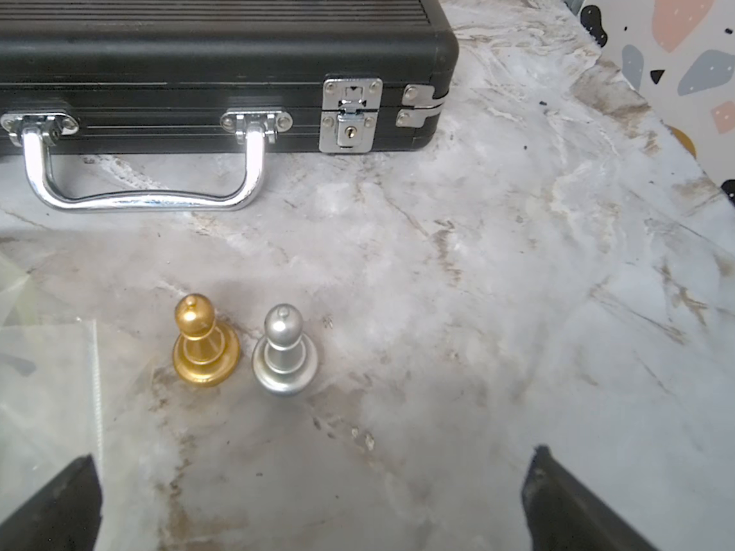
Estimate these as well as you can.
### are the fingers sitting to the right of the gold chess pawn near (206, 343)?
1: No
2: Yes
2: Yes

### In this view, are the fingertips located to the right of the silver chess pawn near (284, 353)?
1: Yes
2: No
1: Yes

